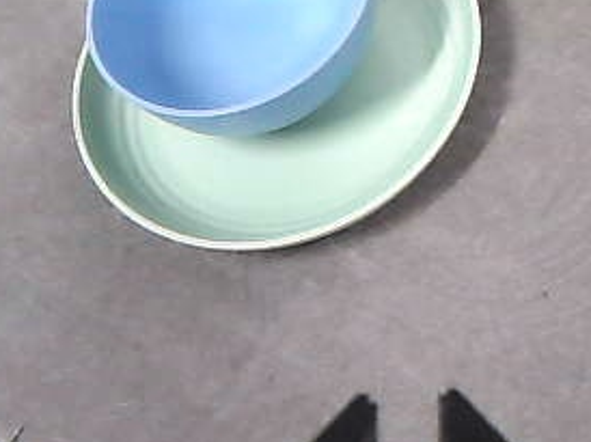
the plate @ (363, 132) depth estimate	0.45 m
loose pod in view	N
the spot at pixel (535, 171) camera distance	0.42 m
